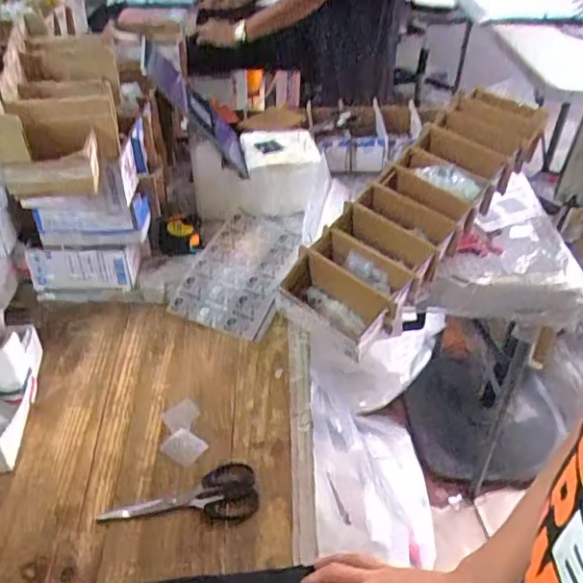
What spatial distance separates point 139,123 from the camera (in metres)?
0.867

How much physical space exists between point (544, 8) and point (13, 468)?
1340mm

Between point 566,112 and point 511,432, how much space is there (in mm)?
984

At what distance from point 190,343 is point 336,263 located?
10.26 inches

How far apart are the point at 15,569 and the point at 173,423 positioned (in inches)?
9.43

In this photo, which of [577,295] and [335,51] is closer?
[577,295]

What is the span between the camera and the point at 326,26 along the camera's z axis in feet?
4.227

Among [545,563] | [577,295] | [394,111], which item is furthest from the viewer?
[394,111]

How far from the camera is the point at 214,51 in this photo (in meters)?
1.258

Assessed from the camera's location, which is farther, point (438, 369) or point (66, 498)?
point (438, 369)

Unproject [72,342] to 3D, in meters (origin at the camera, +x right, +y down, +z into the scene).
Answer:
(-0.328, 0.076, 0.875)

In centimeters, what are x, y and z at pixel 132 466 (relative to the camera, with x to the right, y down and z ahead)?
(-19.9, 21.8, 72.9)

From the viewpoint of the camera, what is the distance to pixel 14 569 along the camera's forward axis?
2.078ft

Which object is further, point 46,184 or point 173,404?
point 173,404

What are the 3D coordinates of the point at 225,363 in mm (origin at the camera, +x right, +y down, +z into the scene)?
(-97, 106, 862)

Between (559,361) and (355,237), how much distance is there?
1.306 meters

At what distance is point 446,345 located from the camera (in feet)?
6.479

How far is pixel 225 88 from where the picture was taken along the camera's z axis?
1493mm

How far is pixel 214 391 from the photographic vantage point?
2.698 feet

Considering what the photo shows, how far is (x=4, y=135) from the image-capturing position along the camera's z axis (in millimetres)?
650

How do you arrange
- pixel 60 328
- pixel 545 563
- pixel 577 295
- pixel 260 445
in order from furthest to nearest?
pixel 577 295
pixel 60 328
pixel 260 445
pixel 545 563

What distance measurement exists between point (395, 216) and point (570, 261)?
1.110 feet

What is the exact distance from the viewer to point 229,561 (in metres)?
0.649
